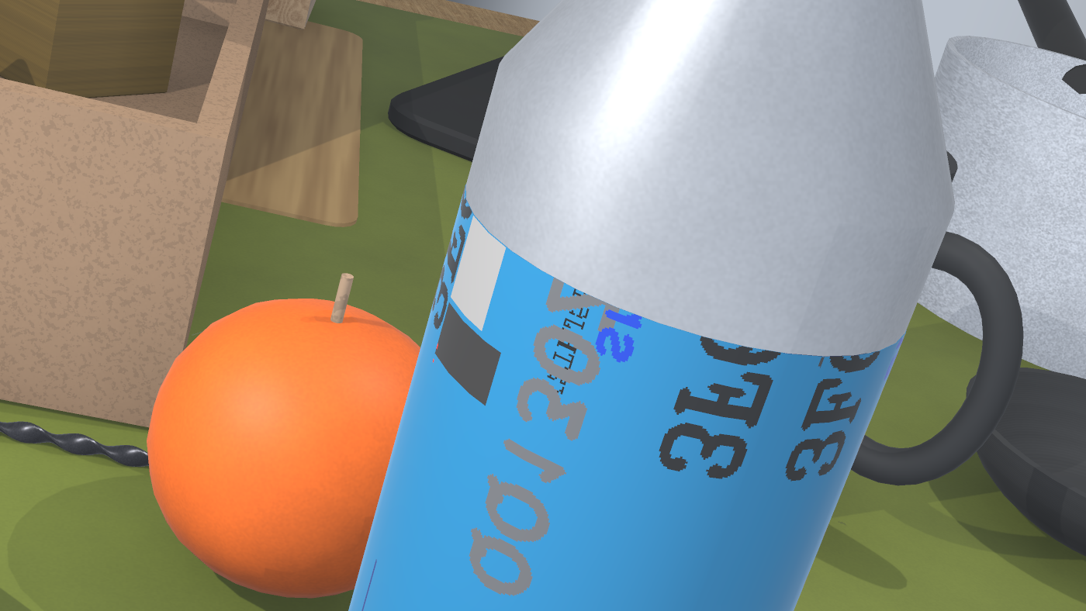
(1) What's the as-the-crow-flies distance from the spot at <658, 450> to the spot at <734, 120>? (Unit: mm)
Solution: 46mm
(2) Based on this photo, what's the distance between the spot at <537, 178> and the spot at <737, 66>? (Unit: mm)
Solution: 31mm
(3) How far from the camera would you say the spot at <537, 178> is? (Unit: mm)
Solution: 209mm
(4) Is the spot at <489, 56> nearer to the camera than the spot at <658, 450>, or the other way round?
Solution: The spot at <658, 450>
